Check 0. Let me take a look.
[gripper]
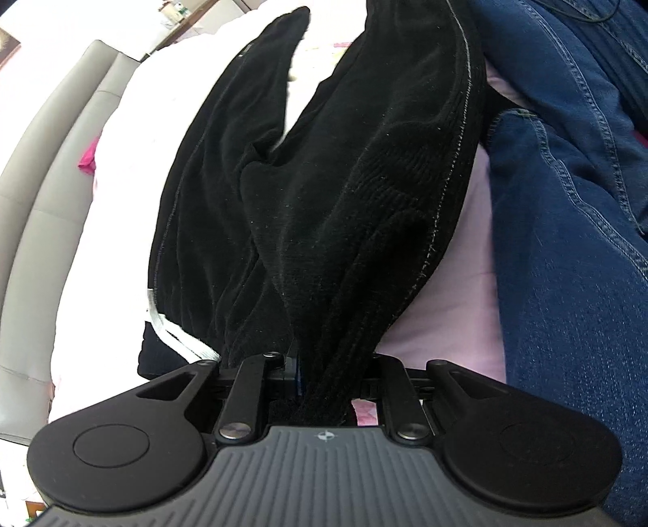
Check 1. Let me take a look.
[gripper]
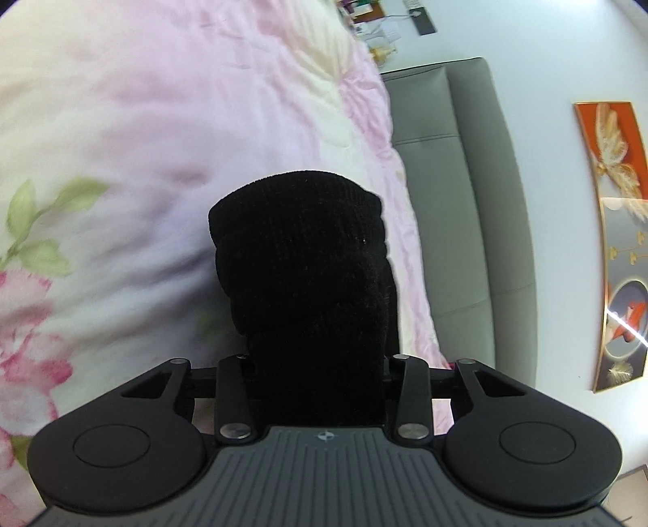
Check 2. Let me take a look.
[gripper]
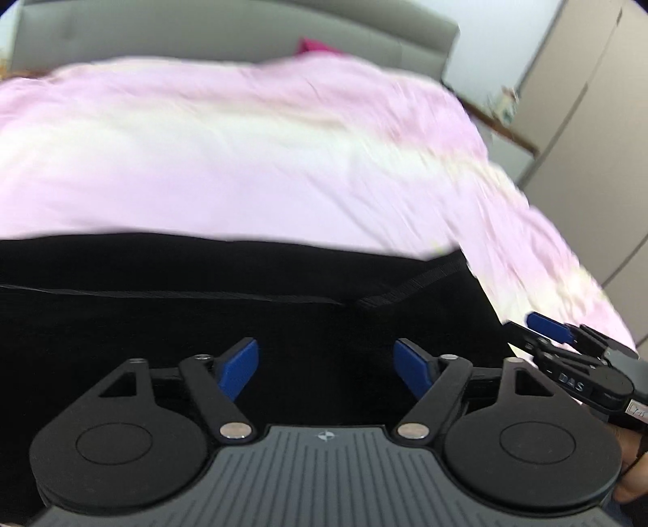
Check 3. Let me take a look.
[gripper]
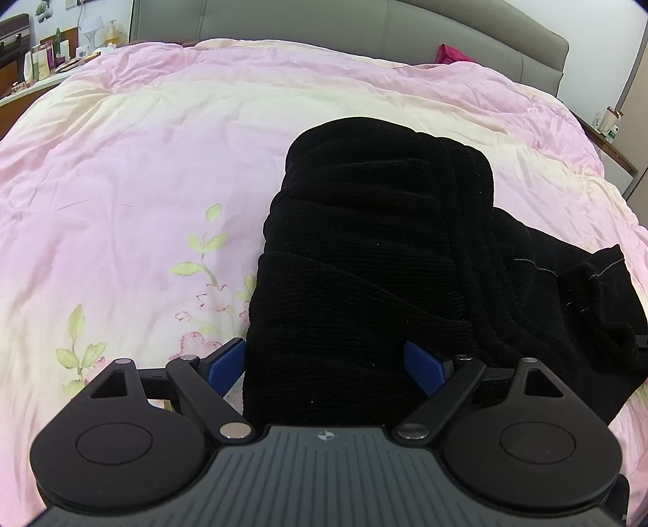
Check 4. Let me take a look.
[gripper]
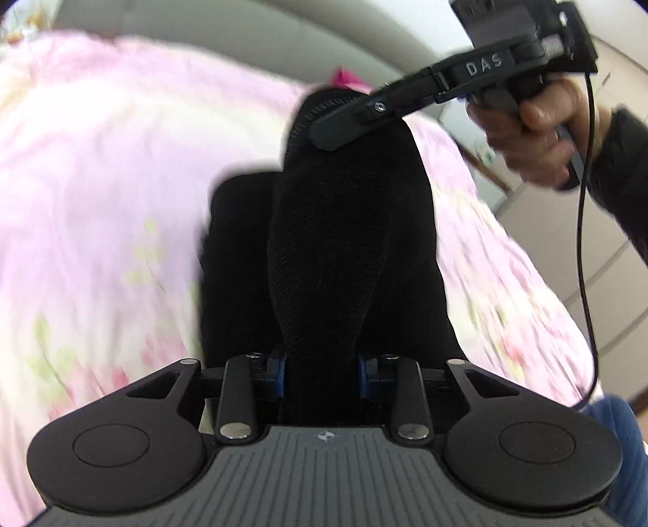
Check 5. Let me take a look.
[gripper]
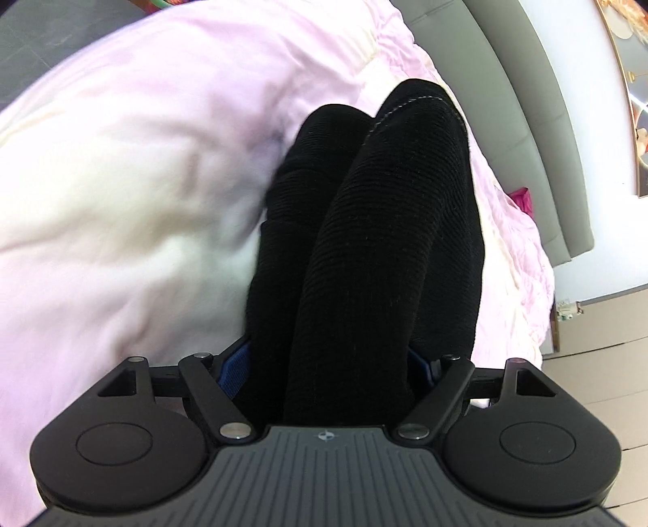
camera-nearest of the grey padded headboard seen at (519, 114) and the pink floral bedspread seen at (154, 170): the pink floral bedspread
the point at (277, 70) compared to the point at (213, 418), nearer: the point at (213, 418)
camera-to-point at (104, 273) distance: 102 mm
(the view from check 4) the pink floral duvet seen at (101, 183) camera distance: 249 mm
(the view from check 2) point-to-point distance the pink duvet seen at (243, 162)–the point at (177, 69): 491 mm
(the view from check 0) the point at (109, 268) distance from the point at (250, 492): 639 mm
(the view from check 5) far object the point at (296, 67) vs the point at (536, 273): the point at (536, 273)
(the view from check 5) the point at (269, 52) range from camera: 210 mm
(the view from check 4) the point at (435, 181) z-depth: 897 mm
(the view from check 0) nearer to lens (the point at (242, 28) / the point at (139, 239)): the point at (139, 239)
